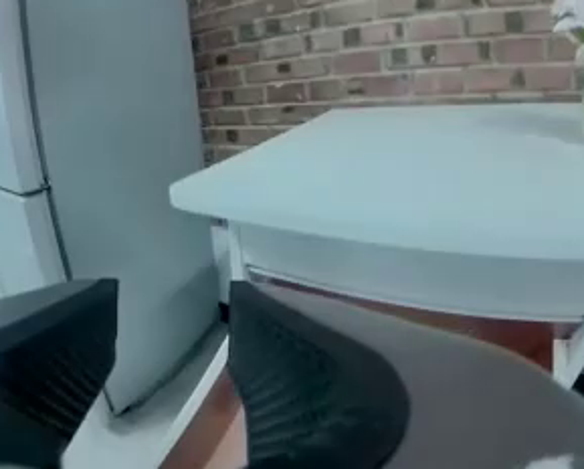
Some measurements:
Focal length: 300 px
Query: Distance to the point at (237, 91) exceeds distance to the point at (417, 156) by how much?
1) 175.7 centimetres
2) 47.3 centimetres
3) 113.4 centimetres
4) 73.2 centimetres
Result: 2
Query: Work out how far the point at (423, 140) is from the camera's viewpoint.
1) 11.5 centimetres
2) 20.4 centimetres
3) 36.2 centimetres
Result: 3
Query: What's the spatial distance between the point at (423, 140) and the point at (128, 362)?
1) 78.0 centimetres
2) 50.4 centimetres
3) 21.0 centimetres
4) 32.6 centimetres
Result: 1
